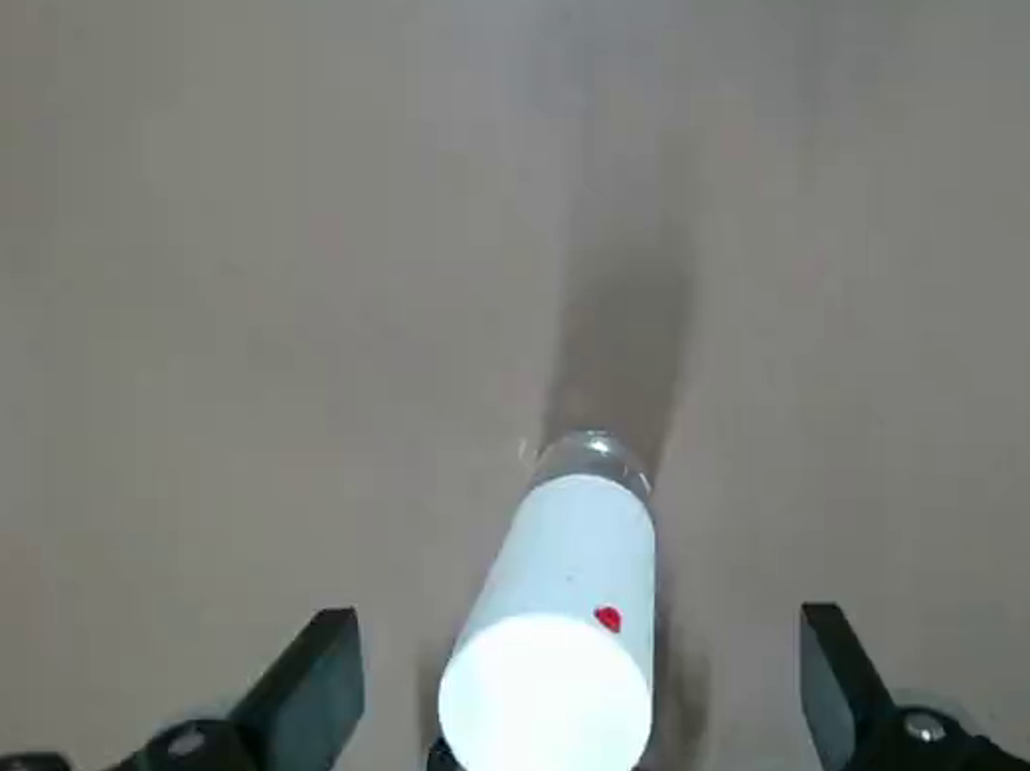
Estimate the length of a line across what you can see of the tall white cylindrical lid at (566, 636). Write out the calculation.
True size ≈ 5.4 cm
Endpoints: (460, 634), (650, 638)
Size in pixels = √((650 - 460)² + (638 - 634)²) = 190 px
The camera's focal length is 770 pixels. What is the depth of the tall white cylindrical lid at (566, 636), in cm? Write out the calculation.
Distance from the camera = focal length · true size / size in pixels = 770 · 5.4 / 190 = 21.9 cm
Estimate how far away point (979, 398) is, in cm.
37.2
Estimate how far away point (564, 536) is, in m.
0.260
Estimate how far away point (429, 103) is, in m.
0.354
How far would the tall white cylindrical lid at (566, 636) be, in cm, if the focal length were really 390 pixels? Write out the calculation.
Distance from the camera = focal length · true size / size in pixels = 390 · 5.4 / 190 = 11.1 cm
